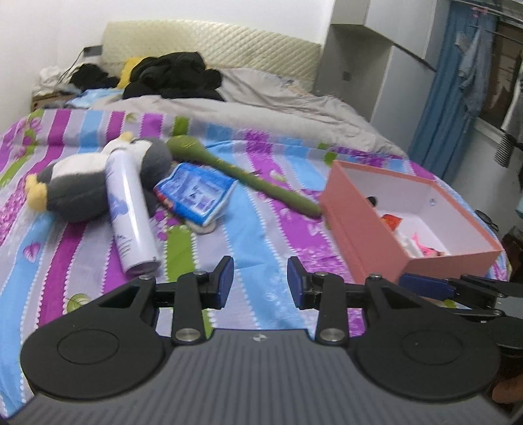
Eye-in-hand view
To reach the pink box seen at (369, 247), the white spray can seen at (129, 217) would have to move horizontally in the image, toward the right.
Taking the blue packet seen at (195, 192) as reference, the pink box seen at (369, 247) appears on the right side in the photo.
